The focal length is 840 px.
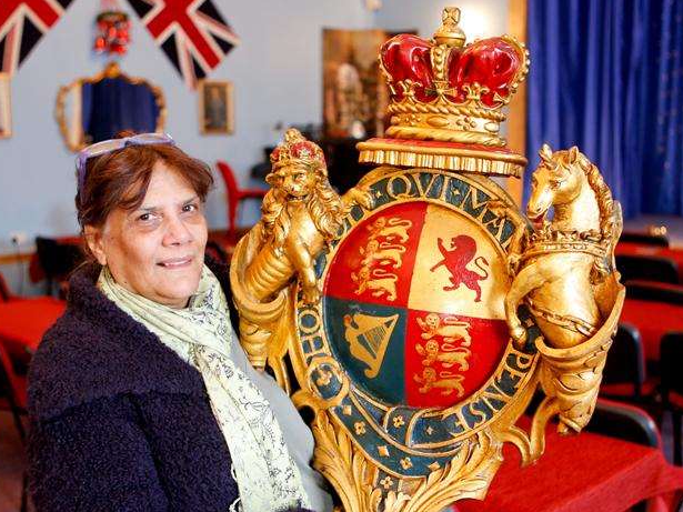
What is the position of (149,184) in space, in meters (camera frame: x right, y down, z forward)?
(-0.30, -0.11, 1.31)

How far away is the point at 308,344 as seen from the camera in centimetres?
126

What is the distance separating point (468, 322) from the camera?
1.14m

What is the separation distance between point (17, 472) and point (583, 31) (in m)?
7.70

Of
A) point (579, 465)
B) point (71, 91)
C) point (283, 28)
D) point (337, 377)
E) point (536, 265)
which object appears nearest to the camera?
point (536, 265)

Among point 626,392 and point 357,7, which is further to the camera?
point 357,7

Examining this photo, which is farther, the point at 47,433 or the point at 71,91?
the point at 71,91

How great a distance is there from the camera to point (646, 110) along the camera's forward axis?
30.4 feet

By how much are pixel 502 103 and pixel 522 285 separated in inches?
10.8

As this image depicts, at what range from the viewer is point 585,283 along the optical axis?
1056 millimetres

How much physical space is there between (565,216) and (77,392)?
704 mm

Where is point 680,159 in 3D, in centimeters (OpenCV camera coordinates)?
(361, -102, 903)

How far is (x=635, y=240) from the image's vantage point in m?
6.84

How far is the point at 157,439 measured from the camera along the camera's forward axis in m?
1.21

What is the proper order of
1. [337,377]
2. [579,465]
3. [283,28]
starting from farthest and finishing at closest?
[283,28]
[579,465]
[337,377]

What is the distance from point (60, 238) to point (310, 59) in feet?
12.7

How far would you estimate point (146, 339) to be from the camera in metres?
1.27

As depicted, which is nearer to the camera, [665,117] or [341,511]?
[341,511]

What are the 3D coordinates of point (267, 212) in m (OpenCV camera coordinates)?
(-0.11, -0.06, 1.22)

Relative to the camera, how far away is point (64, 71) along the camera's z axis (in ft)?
27.5

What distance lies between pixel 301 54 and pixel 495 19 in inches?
91.6

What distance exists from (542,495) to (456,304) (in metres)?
1.33

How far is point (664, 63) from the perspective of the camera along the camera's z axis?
29.5 ft
